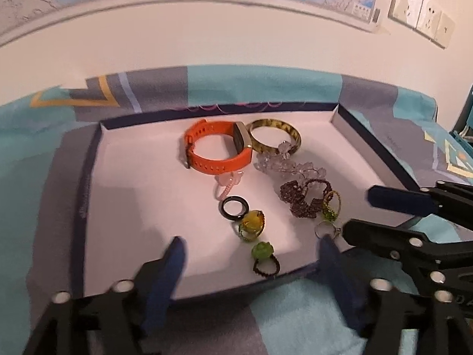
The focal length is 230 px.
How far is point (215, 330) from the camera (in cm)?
12.0
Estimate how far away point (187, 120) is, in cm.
23.8
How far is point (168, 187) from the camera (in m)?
0.191
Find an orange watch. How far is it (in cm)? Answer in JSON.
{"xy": [202, 128], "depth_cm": 23.5}
